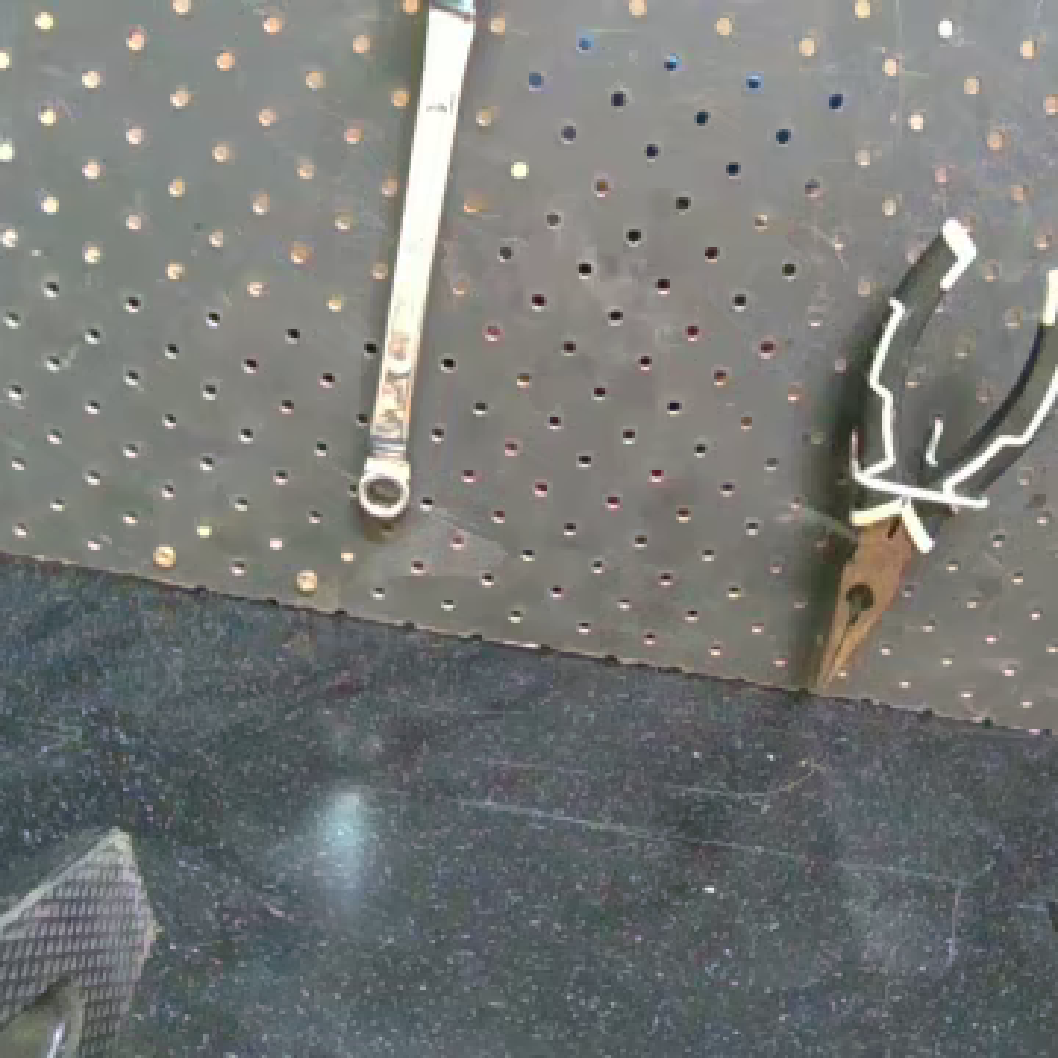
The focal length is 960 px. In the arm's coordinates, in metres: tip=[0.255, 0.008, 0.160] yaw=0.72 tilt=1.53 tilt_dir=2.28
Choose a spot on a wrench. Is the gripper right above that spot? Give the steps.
Wrench: at (439, 101)
Spot straight below the gripper: below the picture
Gap right in the picture ≈ -0.067 m
Gap up in the picture ≈ 0.233 m
Picture right, in the arm's axes = (cos(yaw), sin(yaw)) = (cos(0.72), sin(0.72)) = (0.752, 0.659)
Picture up, in the arm's axes = (-sin(yaw), cos(yaw)) = (-0.659, 0.752)
Move = gap right · picture right + gap up · picture up = -0.067 · (0.752, 0.659) + 0.233 · (-0.659, 0.752) = (-0.204, 0.131) m
Goal = tip + move = (0.255, 0.008) + (-0.204, 0.131) = (0.051, 0.139) m
Distance to move = √((-0.204)² + 0.131²) = 0.242 m
Lined up (within 0.02 m)? 0.242 ≥ 0.02, so no
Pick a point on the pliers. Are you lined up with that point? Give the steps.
Pliers: at (909, 489)
Spot straight below the gripper: below the picture
Gap right in the picture ≈ 0.105 m
Gap up in the picture ≈ 0.219 m
Picture right, in the arm's axes = (cos(yaw), sin(yaw)) = (cos(0.72), sin(0.72)) = (0.752, 0.659)
Picture up, in the arm's axes = (-sin(yaw), cos(yaw)) = (-0.659, 0.752)
Move = gap right · picture right + gap up · picture up = 0.105 · (0.752, 0.659) + 0.219 · (-0.659, 0.752) = (-0.065, 0.234) m
Goal = tip + move = (0.255, 0.008) + (-0.065, 0.234) = (0.190, 0.242) m
Distance to move = √((-0.065)² + 0.234²) = 0.243 m
Lined up (within 0.02 m)? 0.243 ≥ 0.02, so no
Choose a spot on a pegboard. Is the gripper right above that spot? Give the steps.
Pegboard: at (27, 216)
Spot straight below the gripper: below the picture
Gap right in the picture ≈ -0.189 m
Gap up in the picture ≈ 0.229 m
Picture right, in the arm's axes = (cos(yaw), sin(yaw)) = (cos(0.72), sin(0.72)) = (0.752, 0.659)
Picture up, in the arm's axes = (-sin(yaw), cos(yaw)) = (-0.659, 0.752)
Move = gap right · picture right + gap up · picture up = -0.189 · (0.752, 0.659) + 0.229 · (-0.659, 0.752) = (-0.293, 0.048) m
Goal = tip + move = (0.255, 0.008) + (-0.293, 0.048) = (-0.038, 0.056) m
Distance to move = √((-0.293)² + 0.048²) = 0.297 m
Lined up (within 0.02 m)? 0.297 ≥ 0.02, so no
